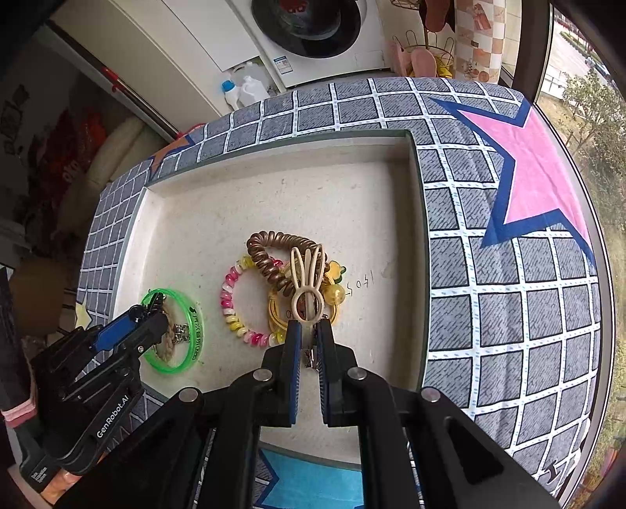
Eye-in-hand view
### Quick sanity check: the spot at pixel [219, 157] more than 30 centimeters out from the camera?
No

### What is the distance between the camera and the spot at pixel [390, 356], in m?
0.132 meters

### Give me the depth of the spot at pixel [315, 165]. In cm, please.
18.4 centimeters

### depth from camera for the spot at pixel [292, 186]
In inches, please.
7.4 inches

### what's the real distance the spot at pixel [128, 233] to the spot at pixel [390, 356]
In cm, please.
28.5 centimeters

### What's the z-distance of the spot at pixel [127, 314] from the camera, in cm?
15.9 centimeters

